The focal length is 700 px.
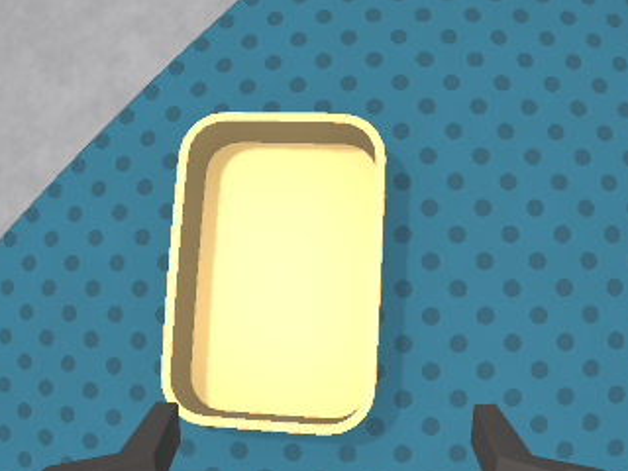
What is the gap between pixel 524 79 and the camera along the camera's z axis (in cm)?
40.9

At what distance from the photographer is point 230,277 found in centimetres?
40.4

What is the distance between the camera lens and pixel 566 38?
0.411 m

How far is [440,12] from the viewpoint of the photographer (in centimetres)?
42.3

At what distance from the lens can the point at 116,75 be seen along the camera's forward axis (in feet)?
4.553

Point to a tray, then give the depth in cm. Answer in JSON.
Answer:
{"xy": [275, 271], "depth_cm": 40.2}
